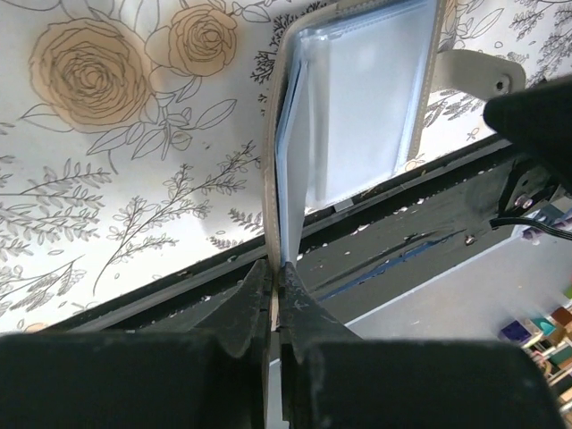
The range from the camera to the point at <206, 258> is 22.0 cm.
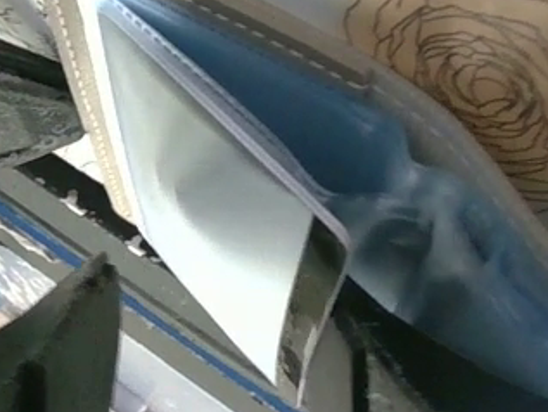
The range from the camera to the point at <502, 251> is 8.9 cm.
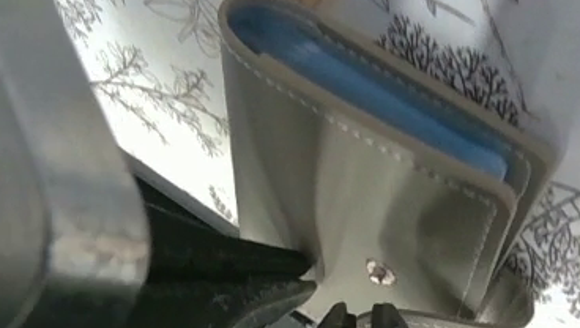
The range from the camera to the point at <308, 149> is 15.0 cm.
